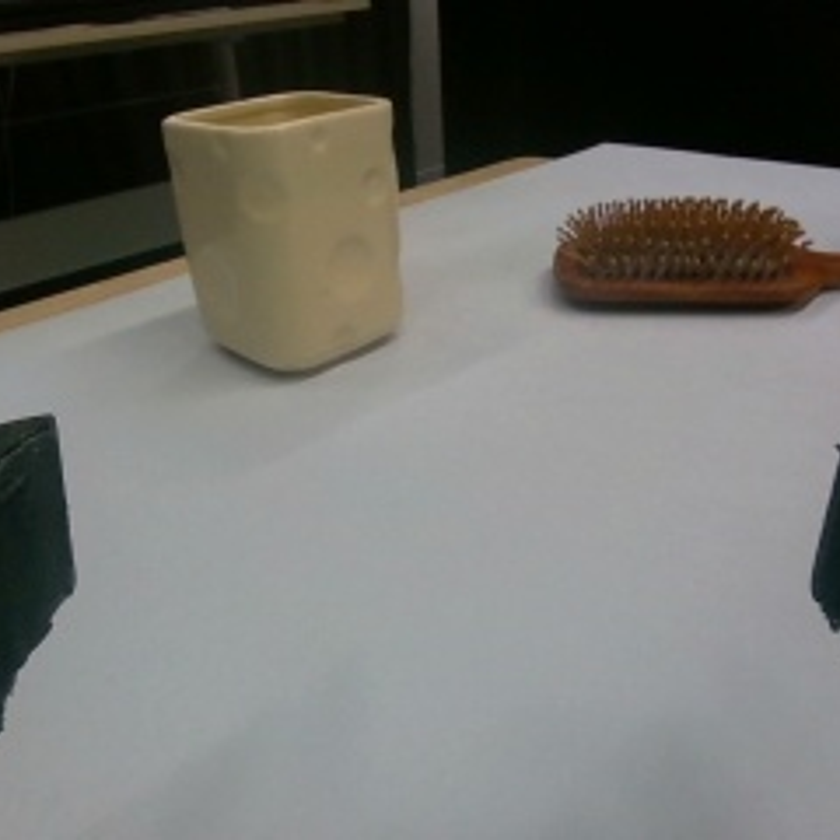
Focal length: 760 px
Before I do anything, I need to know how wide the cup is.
It's about 0.10 m across.

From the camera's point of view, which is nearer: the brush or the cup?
Closer: the cup

